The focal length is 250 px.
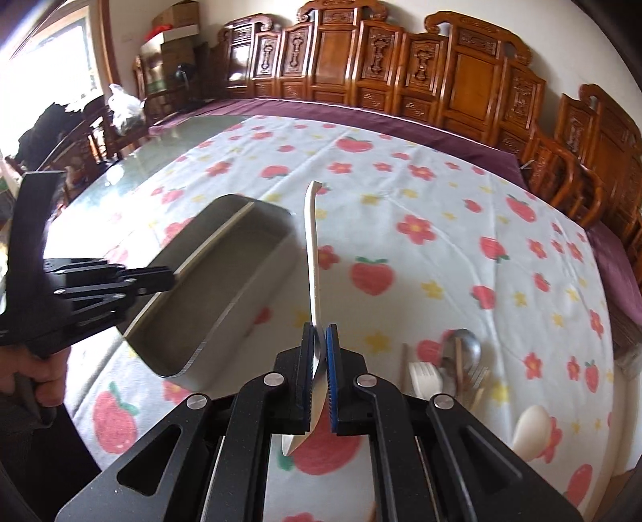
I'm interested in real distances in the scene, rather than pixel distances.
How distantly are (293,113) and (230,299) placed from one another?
1.03 metres

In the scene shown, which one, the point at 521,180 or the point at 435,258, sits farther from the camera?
the point at 521,180

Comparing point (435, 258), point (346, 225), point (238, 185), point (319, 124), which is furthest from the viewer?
point (319, 124)

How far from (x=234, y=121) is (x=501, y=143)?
1105 mm

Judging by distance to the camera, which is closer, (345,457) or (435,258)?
(345,457)

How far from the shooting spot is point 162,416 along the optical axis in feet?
0.57

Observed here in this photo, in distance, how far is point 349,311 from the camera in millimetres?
247

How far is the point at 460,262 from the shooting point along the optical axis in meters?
0.28

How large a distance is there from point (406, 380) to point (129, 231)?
0.47m

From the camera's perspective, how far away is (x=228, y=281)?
27.0 centimetres

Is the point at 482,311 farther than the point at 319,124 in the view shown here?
No

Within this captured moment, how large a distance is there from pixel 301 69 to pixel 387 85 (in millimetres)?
501

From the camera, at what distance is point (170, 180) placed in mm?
430

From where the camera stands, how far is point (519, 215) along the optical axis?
35.1 centimetres

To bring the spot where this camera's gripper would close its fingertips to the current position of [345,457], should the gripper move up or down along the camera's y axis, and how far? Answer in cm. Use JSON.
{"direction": "down", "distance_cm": 11.8}

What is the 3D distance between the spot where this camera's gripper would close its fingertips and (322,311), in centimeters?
11.9

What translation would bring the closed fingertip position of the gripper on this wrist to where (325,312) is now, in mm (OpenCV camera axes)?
(4, 5, 118)

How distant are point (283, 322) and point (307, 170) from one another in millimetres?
286

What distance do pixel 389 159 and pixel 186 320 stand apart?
0.45 meters

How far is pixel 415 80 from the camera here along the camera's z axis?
32.48 inches

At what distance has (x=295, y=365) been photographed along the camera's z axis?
0.299ft

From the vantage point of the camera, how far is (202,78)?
1277 millimetres

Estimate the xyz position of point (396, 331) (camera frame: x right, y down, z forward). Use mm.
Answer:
(76, 59, 232)

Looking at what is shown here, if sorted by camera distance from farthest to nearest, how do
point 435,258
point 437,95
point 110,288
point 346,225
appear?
point 437,95 > point 346,225 > point 435,258 > point 110,288

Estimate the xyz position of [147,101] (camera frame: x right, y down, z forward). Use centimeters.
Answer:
(-113.3, -111.2, 103.2)

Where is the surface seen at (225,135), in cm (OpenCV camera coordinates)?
(-25.4, -36.6, 56.3)

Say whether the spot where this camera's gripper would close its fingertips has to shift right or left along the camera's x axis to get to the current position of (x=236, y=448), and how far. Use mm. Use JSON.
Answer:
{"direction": "left", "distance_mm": 23}
